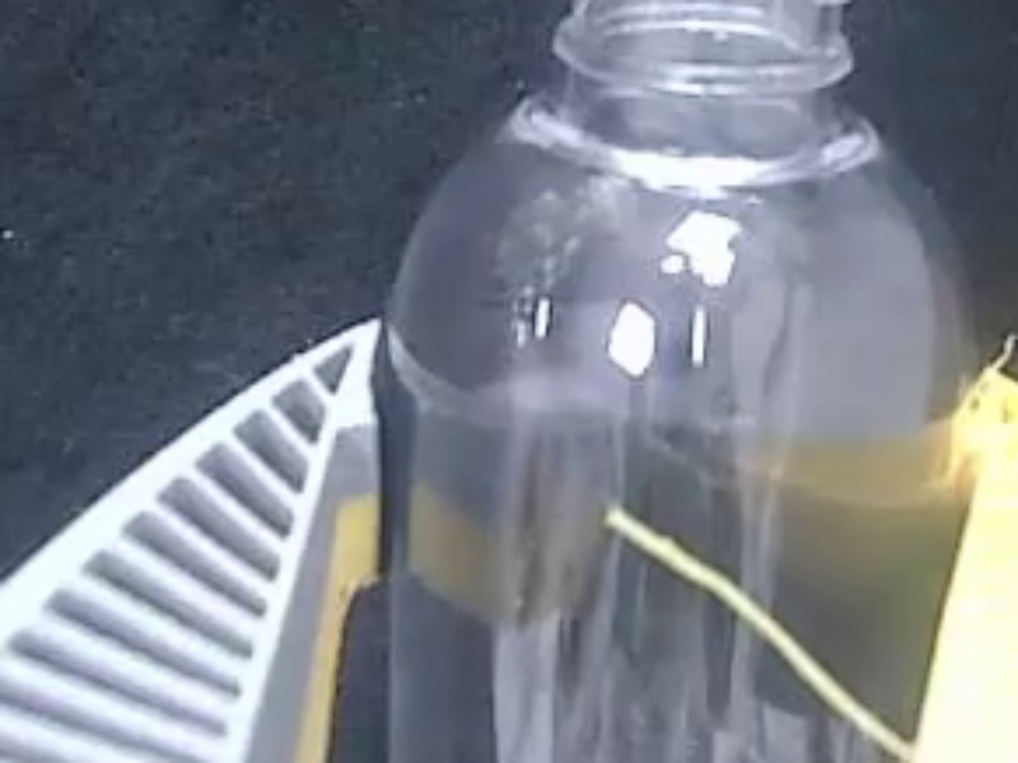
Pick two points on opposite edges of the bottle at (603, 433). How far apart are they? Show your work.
Physical size ≈ 4.1 cm
Endpoints: (383, 433), (949, 433)
Size in pixels = 949 − 383 = 566 px
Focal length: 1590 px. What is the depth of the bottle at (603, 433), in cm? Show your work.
Depth = focal length × physical size ÷ size in pixels = 1590 × 4.1 ÷ 566 = 11.5 cm
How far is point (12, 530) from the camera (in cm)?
15.5
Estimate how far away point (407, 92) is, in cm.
17.4
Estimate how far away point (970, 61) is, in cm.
18.8
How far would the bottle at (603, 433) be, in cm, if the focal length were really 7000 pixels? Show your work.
Depth = focal length × physical size ÷ size in pixels = 7000 × 4.1 ÷ 566 = 50.7 cm
